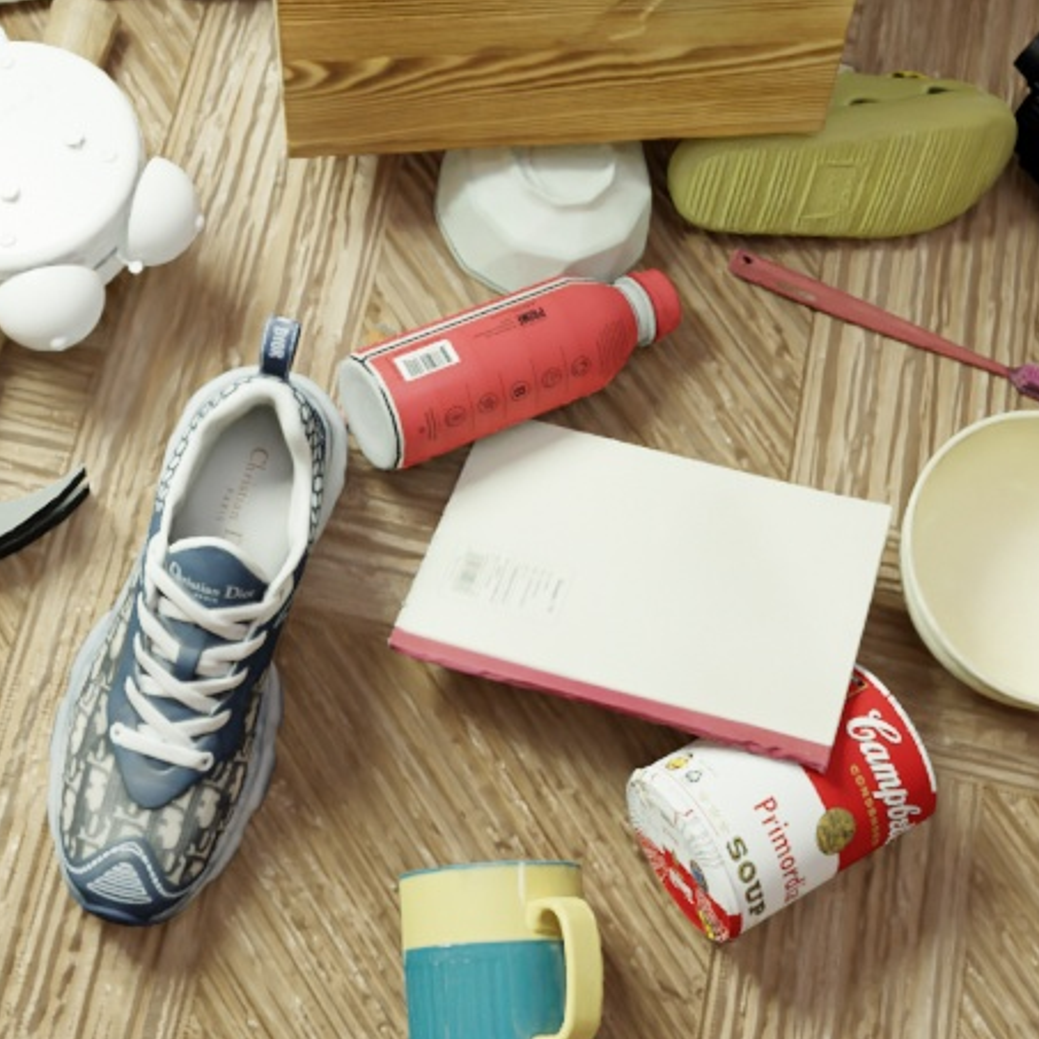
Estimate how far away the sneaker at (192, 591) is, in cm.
93.6
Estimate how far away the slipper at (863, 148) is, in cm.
112.5
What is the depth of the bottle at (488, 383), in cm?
104.7
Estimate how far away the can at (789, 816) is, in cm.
97.9
